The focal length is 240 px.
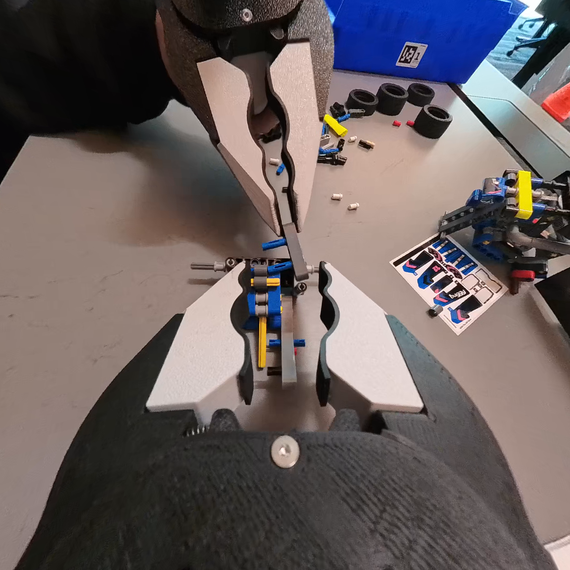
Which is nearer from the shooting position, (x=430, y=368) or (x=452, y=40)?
(x=430, y=368)

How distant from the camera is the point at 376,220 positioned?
241 mm

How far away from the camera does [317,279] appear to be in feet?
0.646

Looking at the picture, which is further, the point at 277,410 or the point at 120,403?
the point at 277,410

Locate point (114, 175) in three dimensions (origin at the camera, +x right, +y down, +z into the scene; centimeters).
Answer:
(-15.6, -10.0, 21.8)

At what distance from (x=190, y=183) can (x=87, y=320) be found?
5.67 inches

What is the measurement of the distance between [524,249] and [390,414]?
0.863 ft

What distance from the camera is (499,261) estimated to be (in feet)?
0.778

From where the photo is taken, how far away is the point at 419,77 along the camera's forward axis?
0.425m

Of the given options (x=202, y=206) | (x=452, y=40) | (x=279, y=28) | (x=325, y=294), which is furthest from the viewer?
(x=452, y=40)

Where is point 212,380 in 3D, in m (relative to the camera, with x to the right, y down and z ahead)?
(-0.021, 0.027, 0.068)

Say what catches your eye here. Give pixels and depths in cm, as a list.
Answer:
- tabletop [108, 277]: 17.1 cm
- small blue subassembly [267, 300]: 14.8 cm
- grey beam [295, 256]: 14.8 cm

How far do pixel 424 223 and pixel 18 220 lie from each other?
355 millimetres

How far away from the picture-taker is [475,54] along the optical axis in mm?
399

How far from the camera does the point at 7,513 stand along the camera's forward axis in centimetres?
11.0

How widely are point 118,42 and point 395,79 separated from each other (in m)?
0.434

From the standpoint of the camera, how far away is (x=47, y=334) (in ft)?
0.486

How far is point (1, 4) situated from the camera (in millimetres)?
179
